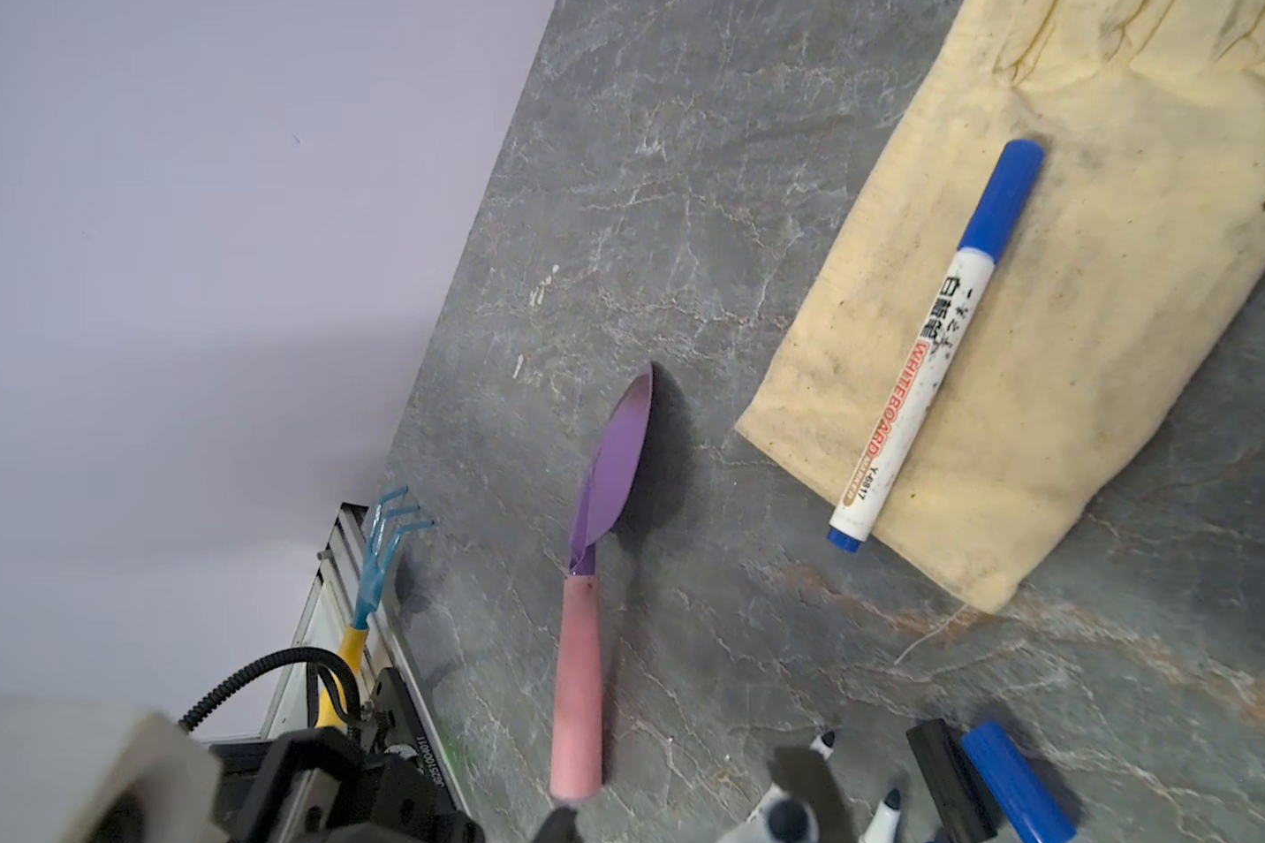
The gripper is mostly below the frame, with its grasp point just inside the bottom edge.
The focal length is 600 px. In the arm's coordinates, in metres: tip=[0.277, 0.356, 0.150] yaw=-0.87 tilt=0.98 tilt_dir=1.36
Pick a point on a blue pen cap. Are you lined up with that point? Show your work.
Blue pen cap: at (1008, 191)
Spot straight below the gripper: (957, 753)
Gap right in the picture ≈ 0.038 m
Gap up in the picture ≈ 0.164 m
Picture right, in the arm's axes = (cos(yaw), sin(yaw)) = (cos(-0.87), sin(-0.87)) = (0.645, -0.764)
Picture up, in the arm's axes = (-sin(yaw), cos(yaw)) = (0.764, 0.645)
Move = gap right · picture right + gap up · picture up = 0.038 · (0.645, -0.764) + 0.164 · (0.764, 0.645) = (0.150, 0.077) m
New position = tip + move = (0.277, 0.356) + (0.150, 0.077) = (0.427, 0.433) m
Length of the move = √(0.150² + 0.077²) = 0.169 m
Lined up (within 0.02 m)? 0.169 ≥ 0.02, so no
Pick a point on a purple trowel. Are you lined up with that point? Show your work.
Purple trowel: at (578, 713)
Spot straight below the gripper: (957, 753)
Gap right in the picture ≈ -0.173 m
Gap up in the picture ≈ 0.004 m
Picture right, in the arm's axes = (cos(yaw), sin(yaw)) = (cos(-0.87), sin(-0.87)) = (0.645, -0.764)
Picture up, in the arm's axes = (-sin(yaw), cos(yaw)) = (0.764, 0.645)
Move = gap right · picture right + gap up · picture up = -0.173 · (0.645, -0.764) + 0.004 · (0.764, 0.645) = (-0.109, 0.135) m
New position = tip + move = (0.277, 0.356) + (-0.109, 0.135) = (0.168, 0.491) m
Length of the move = √((-0.109)² + 0.135²) = 0.174 m
Lined up (within 0.02 m)? 0.174 ≥ 0.02, so no
